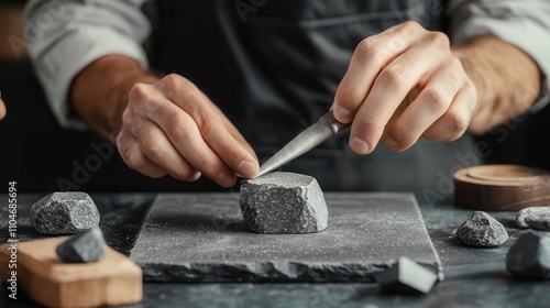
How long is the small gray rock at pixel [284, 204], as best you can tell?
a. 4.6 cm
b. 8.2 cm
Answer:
b. 8.2 cm
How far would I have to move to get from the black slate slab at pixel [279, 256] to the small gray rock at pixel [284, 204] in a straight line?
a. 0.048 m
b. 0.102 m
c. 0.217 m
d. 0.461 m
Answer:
b. 0.102 m
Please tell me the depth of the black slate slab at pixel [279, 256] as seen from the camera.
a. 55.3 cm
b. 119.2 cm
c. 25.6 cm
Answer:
b. 119.2 cm
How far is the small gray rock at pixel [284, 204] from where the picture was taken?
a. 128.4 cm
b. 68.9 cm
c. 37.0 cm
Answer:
a. 128.4 cm
